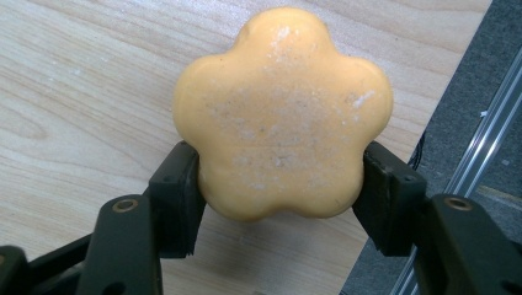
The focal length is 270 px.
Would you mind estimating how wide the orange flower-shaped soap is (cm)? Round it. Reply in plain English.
It measures about 6 centimeters.

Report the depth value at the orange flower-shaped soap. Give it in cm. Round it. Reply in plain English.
The depth is 7 centimeters.

